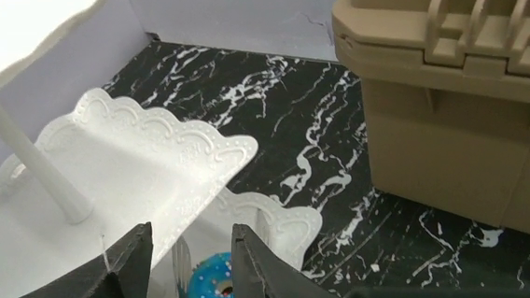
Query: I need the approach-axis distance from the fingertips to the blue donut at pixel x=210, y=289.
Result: 5.8 centimeters forward.
